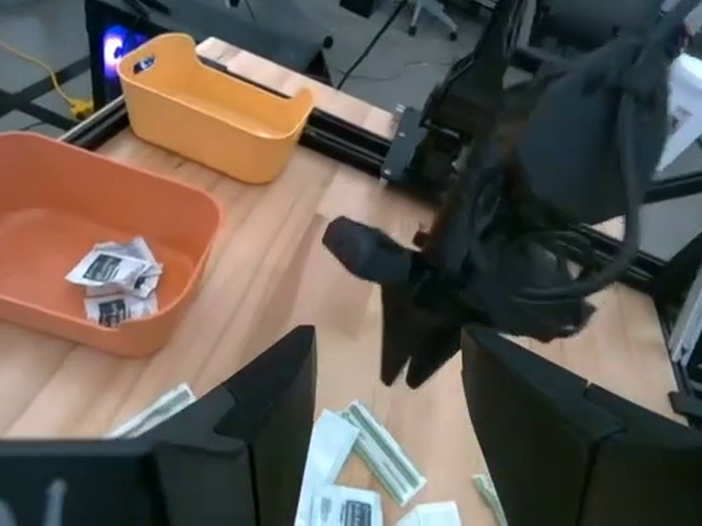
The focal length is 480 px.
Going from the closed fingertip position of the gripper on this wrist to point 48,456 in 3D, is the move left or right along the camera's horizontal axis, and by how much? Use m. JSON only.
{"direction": "left", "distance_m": 0.032}

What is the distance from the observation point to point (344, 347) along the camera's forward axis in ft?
1.459

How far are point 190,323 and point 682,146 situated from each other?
11.415 feet

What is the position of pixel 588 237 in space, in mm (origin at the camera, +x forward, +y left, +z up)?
(678, -341, 37)

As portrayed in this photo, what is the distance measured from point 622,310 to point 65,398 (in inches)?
24.73

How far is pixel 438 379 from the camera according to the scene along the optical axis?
0.453 metres

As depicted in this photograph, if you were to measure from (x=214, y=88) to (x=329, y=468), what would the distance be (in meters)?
0.489

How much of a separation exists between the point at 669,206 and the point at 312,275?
2946mm

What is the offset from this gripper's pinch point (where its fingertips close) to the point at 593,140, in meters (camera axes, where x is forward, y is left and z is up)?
(0.094, -0.095, 0.073)

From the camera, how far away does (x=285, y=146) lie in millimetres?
526

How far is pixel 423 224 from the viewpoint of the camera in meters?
0.607

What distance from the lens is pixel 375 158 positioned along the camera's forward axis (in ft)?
2.117

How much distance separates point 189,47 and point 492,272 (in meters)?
0.508

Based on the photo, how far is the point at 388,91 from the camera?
109.03 inches

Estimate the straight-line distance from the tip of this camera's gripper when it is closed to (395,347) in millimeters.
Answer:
215

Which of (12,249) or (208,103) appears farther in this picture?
(208,103)

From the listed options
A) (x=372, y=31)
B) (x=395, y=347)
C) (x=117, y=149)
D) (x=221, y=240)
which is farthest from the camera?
(x=372, y=31)

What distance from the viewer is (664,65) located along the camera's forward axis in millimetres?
199

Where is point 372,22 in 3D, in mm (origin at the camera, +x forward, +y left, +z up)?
(3370, -151, 1713)

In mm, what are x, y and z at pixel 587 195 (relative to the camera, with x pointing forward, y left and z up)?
(209, -105, 30)

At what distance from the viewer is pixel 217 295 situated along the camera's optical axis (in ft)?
1.441

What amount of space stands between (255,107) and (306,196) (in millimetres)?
150

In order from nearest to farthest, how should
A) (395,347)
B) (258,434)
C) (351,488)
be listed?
(258,434)
(395,347)
(351,488)

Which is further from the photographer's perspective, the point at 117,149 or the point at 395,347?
the point at 117,149

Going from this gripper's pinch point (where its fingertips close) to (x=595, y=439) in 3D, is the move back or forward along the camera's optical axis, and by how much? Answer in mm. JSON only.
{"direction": "back", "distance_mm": 51}

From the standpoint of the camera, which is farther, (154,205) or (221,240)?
(221,240)

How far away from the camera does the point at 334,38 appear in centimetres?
300.8
